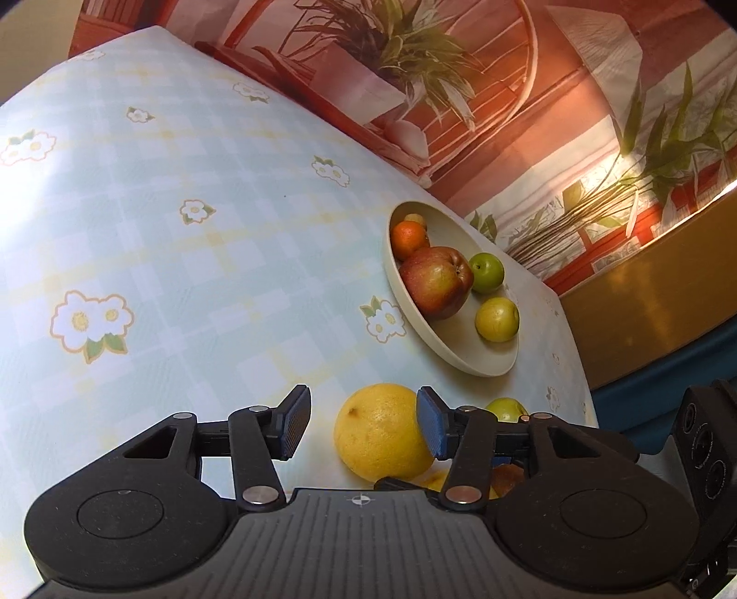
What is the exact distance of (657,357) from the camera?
682 millimetres

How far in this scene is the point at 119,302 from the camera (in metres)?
0.148

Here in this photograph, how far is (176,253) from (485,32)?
1.559ft

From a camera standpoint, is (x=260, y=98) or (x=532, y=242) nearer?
(x=260, y=98)

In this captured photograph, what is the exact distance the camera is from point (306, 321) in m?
0.221

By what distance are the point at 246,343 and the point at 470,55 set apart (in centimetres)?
47.6

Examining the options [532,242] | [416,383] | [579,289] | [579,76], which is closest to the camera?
[416,383]

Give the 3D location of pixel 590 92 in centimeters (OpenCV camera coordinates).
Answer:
(36.9, -35.0, 38.0)

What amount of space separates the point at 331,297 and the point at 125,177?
171 millimetres

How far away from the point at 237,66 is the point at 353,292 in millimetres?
427

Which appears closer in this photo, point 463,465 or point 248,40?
point 463,465

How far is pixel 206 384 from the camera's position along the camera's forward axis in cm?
16.2

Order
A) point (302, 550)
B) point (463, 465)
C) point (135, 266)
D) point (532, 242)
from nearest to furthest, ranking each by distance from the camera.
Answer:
1. point (302, 550)
2. point (463, 465)
3. point (135, 266)
4. point (532, 242)

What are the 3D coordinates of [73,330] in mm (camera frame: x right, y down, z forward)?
(-141, 10, 125)

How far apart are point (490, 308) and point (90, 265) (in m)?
0.331

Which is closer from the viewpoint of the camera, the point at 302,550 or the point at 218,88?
the point at 302,550

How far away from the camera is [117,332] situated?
0.463 ft

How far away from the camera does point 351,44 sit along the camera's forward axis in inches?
14.85

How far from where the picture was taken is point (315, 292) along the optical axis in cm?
23.8

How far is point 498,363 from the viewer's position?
0.329 m

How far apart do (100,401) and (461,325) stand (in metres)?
0.304

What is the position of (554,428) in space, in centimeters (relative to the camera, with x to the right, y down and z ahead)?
(5.5, 3.4, 8.4)

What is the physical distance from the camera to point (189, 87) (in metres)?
0.252
